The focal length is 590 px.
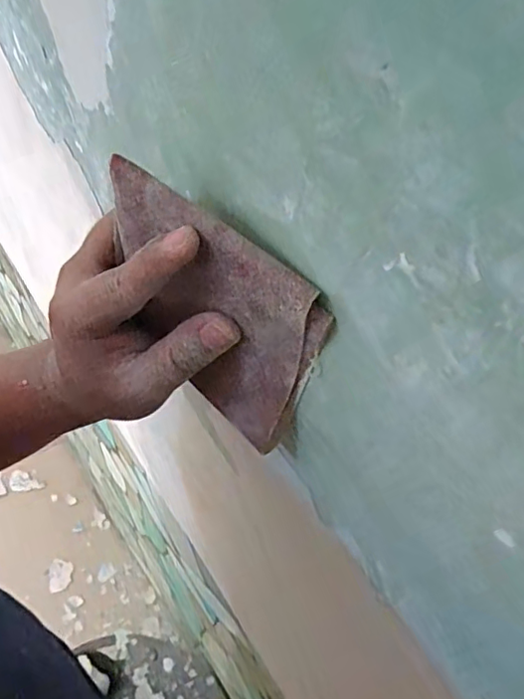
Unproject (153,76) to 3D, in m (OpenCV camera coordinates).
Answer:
(-0.046, -0.118, 0.241)

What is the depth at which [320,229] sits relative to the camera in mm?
198

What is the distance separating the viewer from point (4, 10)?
359 millimetres

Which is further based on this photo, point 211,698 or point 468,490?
point 211,698

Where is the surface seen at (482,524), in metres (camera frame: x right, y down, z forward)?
(0.073, 0.057, 0.209)

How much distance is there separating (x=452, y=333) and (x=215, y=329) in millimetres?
113

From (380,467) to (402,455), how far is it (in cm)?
1.9

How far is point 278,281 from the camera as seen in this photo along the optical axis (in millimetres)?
216

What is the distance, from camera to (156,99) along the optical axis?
0.249 m

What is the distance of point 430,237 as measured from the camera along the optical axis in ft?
0.529

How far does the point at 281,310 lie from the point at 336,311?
20 millimetres

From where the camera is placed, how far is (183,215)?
22.5 centimetres

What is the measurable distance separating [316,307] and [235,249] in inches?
1.46

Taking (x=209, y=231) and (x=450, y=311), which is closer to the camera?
(x=450, y=311)

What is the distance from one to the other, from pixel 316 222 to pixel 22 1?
0.870ft

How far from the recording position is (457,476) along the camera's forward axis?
20.7cm

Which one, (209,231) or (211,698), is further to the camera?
(211,698)

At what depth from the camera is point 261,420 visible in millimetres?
291

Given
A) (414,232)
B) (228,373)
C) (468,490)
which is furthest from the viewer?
(228,373)

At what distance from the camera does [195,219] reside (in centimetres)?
22.4

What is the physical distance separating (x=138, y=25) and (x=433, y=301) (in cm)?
16.8

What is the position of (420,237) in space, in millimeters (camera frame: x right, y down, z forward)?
(43, -31, 164)

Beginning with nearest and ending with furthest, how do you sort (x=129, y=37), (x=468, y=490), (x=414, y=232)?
(x=414, y=232) → (x=468, y=490) → (x=129, y=37)
